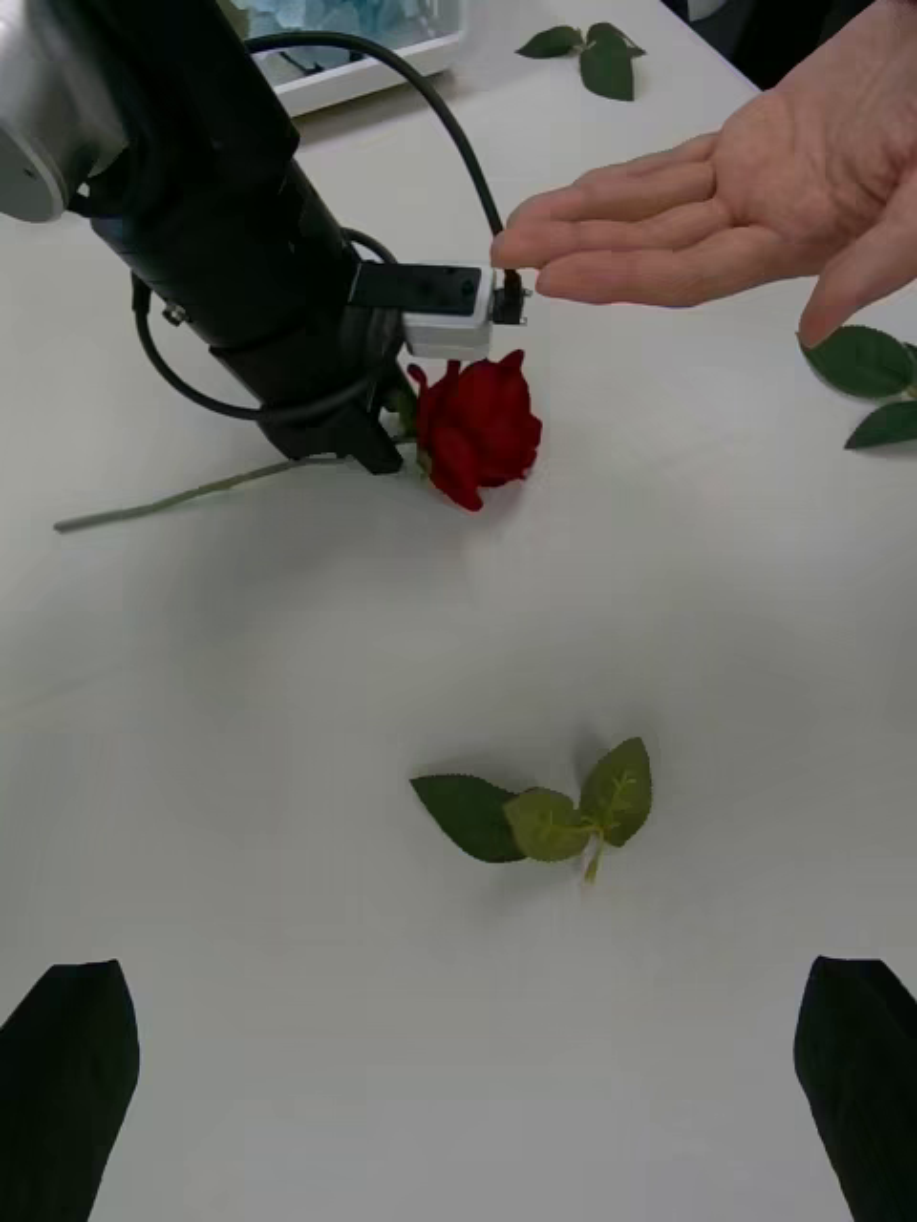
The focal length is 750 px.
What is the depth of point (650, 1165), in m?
0.293
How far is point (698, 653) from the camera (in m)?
0.389
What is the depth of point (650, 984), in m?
0.323
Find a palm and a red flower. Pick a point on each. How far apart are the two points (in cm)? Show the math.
Palm: pixel (831, 167), depth ≈ 24.3 cm
Red flower: pixel (486, 422), depth ≈ 40.9 cm
Gap across the image ≈ 11.3 cm
Depth gap = 40.9 − 24.3 = 16.6 cm
Straight-line distance = √(gap across the image² + depth gap²) = √(11.3² + 16.6²) = 20.1 cm
